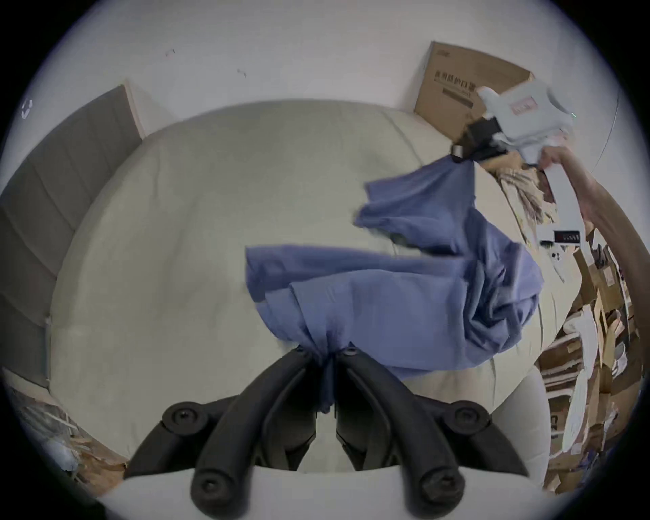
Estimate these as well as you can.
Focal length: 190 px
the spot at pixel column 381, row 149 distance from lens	43.1 centimetres.
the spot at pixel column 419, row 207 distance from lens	28.5 centimetres.
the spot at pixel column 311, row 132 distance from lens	45.1 centimetres.
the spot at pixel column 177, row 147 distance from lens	41.2 centimetres.
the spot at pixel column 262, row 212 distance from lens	27.7 centimetres.
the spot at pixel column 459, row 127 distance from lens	58.3 centimetres.
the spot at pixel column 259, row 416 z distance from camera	4.6 centimetres.
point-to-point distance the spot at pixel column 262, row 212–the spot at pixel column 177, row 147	47.9 centimetres.
